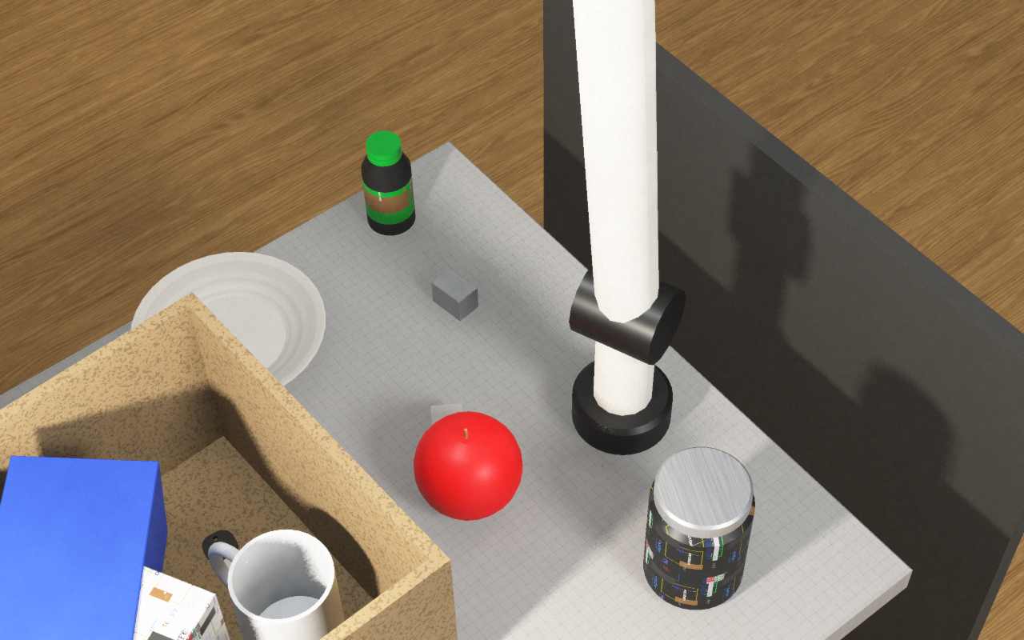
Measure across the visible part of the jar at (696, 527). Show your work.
Physical size ≈ 7.3 cm
Opposite edges: (647, 519), (749, 536)
Apparent size = √((749 - 647)² + (536 - 519)²) = 103 px
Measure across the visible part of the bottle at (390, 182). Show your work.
Physical size ≈ 4.2 cm
Opposite edges: (363, 185), (412, 180)
Apparent size = √((412 - 363)² + (185 - 180)²) = 49 px
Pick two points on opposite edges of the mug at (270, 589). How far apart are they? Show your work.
Physical size ≈ 7.5 cm
Opposite edges: (231, 598), (335, 577)
Apparent size = √((335 - 231)² + (598 - 577)²) = 106 px
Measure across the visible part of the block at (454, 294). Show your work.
Physical size ≈ 4.2 cm
Opposite edges: (435, 279), (474, 309)
Apparent size = √((474 - 435)² + (309 - 279)²) = 49 px
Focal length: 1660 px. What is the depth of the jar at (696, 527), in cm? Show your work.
Distance = focal length × physical size / apparent size = 1660 × 7.3 / 103 = 117.7 cm
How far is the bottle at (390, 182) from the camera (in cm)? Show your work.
Distance = focal length × physical size / apparent size = 1660 × 4.2 / 49 = 142.3 cm
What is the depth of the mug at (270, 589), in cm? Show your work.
Distance = focal length × physical size / apparent size = 1660 × 7.5 / 106 = 117.5 cm
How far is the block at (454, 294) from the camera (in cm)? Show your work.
Distance = focal length × physical size / apparent size = 1660 × 4.2 / 49 = 142.3 cm
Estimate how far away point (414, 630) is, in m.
1.107
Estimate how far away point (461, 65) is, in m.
2.522
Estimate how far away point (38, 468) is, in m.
1.129
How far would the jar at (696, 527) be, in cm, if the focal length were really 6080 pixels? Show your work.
Distance = focal length × physical size / apparent size = 6080 × 7.3 / 103 = 430.9 cm
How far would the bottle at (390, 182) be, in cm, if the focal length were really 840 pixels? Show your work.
Distance = focal length × physical size / apparent size = 840 × 4.2 / 49 = 72.0 cm
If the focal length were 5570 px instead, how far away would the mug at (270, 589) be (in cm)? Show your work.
Distance = focal length × physical size / apparent size = 5570 × 7.5 / 106 = 394.1 cm
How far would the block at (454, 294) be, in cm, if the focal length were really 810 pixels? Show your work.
Distance = focal length × physical size / apparent size = 810 × 4.2 / 49 = 69.4 cm
